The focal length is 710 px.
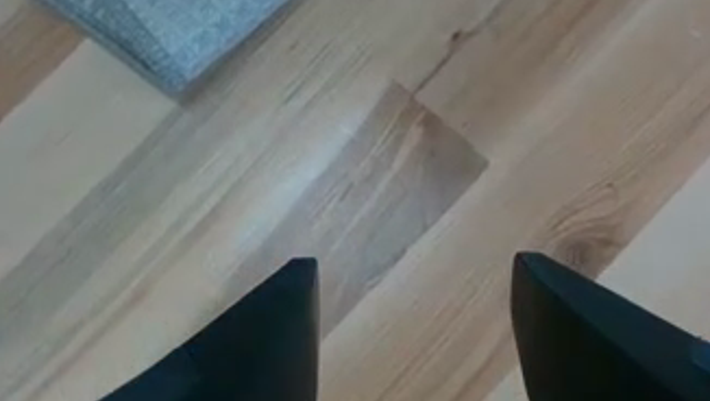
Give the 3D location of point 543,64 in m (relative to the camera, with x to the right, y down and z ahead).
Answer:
(0.057, -0.042, 0.214)

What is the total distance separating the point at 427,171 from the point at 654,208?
2.56 inches

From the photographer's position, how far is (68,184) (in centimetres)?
22.9

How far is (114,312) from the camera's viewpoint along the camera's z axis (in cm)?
21.8

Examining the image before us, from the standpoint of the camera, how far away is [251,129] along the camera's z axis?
0.224 m

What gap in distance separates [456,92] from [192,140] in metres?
0.085

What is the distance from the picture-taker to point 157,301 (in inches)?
8.53

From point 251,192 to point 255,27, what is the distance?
56 millimetres

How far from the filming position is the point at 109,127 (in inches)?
9.10

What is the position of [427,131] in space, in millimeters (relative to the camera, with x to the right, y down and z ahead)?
(22, -21, 215)

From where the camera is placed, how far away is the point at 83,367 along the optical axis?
21.6 cm

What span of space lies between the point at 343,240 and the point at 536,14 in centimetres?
9.2

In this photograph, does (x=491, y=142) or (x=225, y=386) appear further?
(x=491, y=142)

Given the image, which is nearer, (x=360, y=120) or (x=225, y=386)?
(x=225, y=386)

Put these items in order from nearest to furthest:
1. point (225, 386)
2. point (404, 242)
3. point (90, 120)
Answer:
point (225, 386) → point (404, 242) → point (90, 120)

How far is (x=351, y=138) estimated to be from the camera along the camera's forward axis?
0.218 m

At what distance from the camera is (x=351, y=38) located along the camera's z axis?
0.225 meters

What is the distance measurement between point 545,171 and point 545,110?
1.9 cm

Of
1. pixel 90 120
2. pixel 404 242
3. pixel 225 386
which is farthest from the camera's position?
pixel 90 120

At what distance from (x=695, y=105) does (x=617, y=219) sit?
0.041 meters

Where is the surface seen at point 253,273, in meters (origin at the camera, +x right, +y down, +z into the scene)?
(-0.031, 0.022, 0.214)

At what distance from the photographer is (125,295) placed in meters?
0.219

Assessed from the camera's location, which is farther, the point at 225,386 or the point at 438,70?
the point at 438,70
